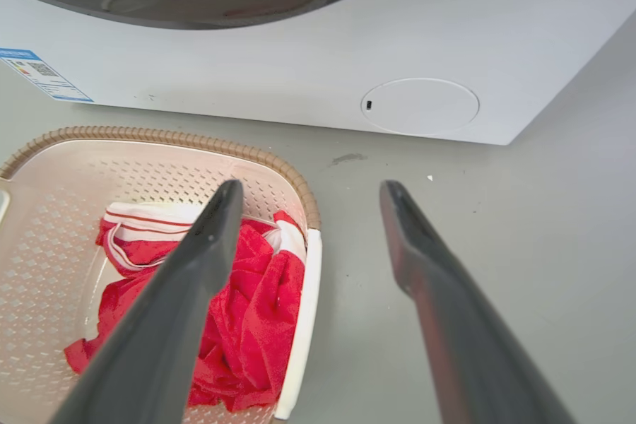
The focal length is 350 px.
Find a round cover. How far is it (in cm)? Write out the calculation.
Location: (420, 105)
Edges: (361, 102), (477, 111)
Span in pixels = √((477 - 361)² + (111 - 102)²) = 116 px
True span ≈ 12.2 cm
Depth = focal length × true span / span in pixels = 350 × 12.2 / 116 = 36.8 cm
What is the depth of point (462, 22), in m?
0.260
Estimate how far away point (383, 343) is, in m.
0.357
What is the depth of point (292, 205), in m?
0.314
